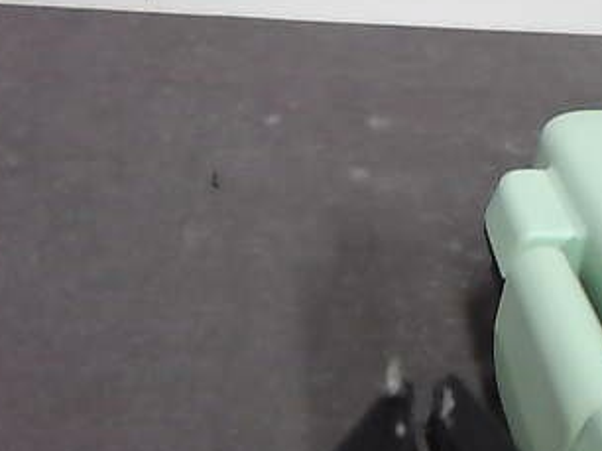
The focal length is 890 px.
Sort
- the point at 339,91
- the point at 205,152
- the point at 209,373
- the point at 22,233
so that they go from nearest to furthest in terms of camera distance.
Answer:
the point at 209,373 < the point at 22,233 < the point at 205,152 < the point at 339,91

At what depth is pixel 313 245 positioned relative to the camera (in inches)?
16.32

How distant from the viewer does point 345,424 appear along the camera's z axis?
1.030ft

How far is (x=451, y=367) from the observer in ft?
1.120

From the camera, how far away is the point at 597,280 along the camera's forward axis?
0.268m

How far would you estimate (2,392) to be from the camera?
1.075 feet

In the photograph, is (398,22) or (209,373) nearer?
(209,373)

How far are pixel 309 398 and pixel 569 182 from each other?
12.0cm

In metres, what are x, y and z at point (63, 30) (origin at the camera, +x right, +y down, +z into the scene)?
(-0.165, -0.138, 0.656)

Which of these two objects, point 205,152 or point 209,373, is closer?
point 209,373

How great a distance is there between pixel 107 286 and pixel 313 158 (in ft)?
0.498

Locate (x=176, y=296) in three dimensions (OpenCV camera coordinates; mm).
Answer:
(-50, 29, 378)

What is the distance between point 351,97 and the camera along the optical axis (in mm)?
571

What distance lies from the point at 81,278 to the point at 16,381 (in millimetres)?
65

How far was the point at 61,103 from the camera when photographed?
21.38 inches

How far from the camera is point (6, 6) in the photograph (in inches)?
27.38

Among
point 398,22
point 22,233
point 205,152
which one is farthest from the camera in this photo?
point 398,22

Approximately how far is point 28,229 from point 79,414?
0.128 meters

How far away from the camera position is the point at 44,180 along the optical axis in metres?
0.462

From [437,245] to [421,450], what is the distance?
0.135m

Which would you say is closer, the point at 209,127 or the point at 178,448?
the point at 178,448

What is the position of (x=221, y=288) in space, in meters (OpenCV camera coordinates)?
(-0.033, 0.026, 0.383)

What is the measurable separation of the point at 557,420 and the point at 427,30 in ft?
1.675
